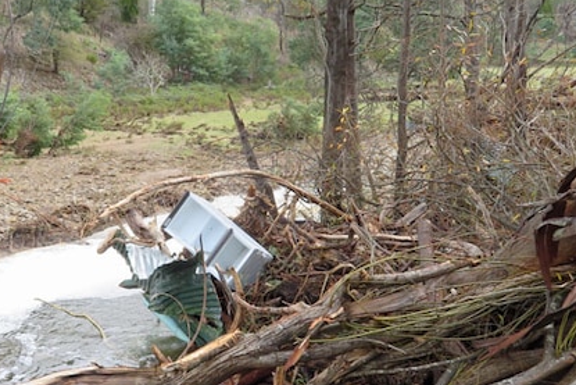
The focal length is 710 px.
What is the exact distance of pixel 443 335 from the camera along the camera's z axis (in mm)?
3395

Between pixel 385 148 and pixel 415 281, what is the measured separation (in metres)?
4.51

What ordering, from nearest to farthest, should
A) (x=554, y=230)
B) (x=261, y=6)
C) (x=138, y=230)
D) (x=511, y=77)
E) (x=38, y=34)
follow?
(x=554, y=230) < (x=138, y=230) < (x=511, y=77) < (x=38, y=34) < (x=261, y=6)

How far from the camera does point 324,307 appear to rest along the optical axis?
360 cm

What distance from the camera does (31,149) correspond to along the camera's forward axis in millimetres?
14428

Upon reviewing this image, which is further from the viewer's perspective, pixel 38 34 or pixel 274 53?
pixel 274 53

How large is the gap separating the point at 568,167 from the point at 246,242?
2.20 meters

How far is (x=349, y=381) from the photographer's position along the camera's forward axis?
3.55m

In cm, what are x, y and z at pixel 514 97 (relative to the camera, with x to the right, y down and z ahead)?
(178, -76, 582)

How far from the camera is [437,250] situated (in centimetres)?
450

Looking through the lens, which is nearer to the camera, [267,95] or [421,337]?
[421,337]

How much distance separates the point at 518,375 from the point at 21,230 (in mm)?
8028

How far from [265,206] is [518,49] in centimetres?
322

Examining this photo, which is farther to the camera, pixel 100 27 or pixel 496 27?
pixel 100 27

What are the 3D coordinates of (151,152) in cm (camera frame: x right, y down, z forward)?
(-298, -88, 1534)

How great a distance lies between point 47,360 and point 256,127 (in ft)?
35.0

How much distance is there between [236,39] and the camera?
2811cm

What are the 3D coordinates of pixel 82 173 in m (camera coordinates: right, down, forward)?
(-3.78, -0.36, 12.81)

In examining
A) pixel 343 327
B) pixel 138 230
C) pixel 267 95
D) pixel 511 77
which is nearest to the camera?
pixel 343 327

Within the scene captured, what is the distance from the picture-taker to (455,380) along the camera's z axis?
3340mm

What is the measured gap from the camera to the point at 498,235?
4.51 meters

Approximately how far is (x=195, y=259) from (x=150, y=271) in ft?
2.94

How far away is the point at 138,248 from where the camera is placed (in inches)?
202
